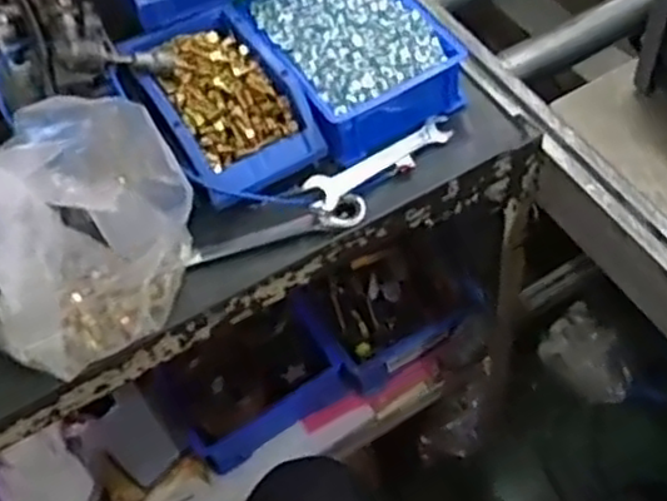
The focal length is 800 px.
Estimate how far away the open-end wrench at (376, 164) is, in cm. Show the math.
Opposite edges: (312, 204), (452, 134)
True size parallel to the image plane ~ 14.5 cm
Apparent size = sqrt((452 - 312)**2 + (204 - 134)**2) = 157 px
Depth = focal length * true size / apparent size = 800 * 14.5 / 157 = 73.9 cm
